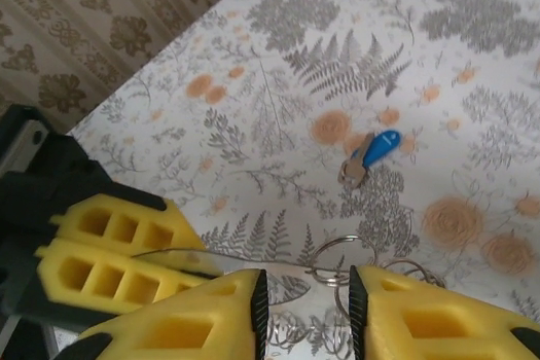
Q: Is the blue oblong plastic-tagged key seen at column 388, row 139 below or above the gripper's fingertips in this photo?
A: In the photo, the blue oblong plastic-tagged key seen at column 388, row 139 is above the gripper's fingertips.
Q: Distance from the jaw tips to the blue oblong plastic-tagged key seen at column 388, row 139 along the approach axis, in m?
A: Roughly 0.248 metres.
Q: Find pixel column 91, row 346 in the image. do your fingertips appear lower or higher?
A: In the image, the fingertips appear higher than pixel column 91, row 346.
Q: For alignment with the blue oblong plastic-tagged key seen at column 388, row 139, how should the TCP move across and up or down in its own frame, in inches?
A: The gripper should go 3.0 inches right and 3.2 inches down.
